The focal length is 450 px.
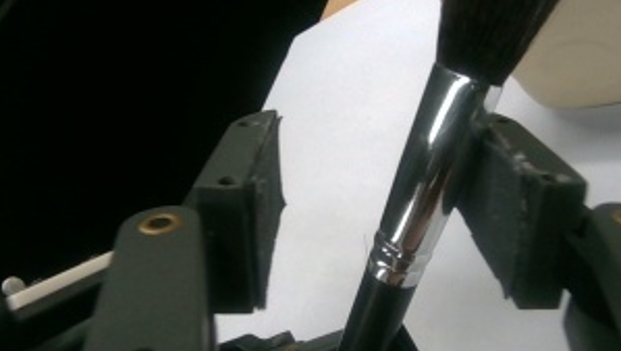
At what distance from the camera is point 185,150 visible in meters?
1.178

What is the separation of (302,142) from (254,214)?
34.5 cm

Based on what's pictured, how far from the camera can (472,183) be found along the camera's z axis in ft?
0.313

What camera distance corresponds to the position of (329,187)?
356mm

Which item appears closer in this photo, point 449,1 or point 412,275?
point 449,1

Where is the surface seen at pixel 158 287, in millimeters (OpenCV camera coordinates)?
(-21, 15, 63)

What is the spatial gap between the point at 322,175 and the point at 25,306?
0.303 m

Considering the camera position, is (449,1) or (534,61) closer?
(449,1)

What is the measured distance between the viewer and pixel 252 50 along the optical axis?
4.133ft

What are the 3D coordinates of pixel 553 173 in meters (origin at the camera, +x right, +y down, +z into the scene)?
(0.041, 0.000, 0.074)

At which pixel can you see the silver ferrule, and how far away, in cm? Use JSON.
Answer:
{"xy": [428, 185], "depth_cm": 8.3}

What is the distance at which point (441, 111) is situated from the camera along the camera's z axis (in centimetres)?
7.9

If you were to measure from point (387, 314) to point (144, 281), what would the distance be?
0.048 m

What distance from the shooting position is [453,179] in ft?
0.276

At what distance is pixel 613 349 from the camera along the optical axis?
6.5cm

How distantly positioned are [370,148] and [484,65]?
10.49 inches

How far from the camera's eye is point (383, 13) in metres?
0.427
